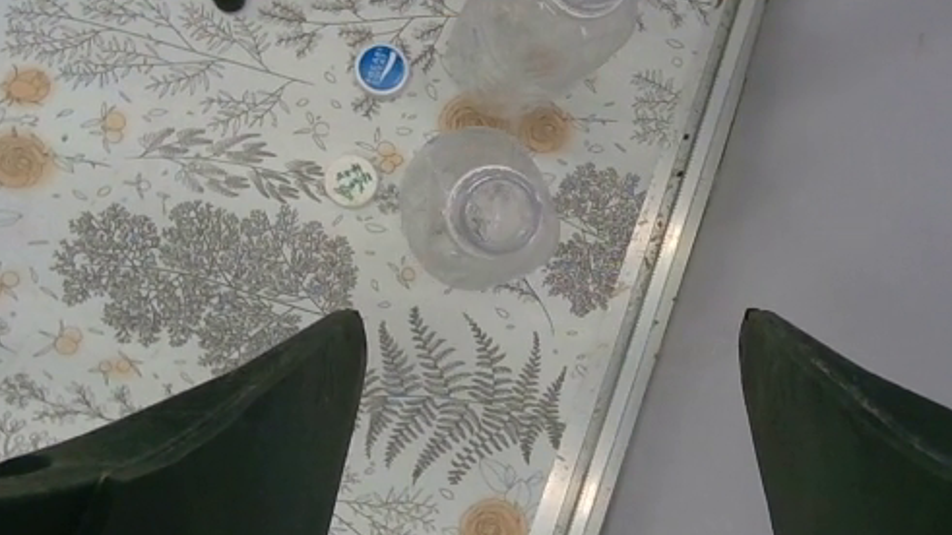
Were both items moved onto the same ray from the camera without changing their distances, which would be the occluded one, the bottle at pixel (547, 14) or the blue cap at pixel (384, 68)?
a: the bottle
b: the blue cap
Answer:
b: the blue cap
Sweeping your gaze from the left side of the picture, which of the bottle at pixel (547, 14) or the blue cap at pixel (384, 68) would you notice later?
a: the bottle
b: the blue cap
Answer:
a: the bottle
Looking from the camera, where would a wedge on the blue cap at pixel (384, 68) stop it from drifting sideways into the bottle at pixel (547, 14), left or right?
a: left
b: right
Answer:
b: right
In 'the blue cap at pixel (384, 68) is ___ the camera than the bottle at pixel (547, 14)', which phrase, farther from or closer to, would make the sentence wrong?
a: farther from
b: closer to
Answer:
b: closer to
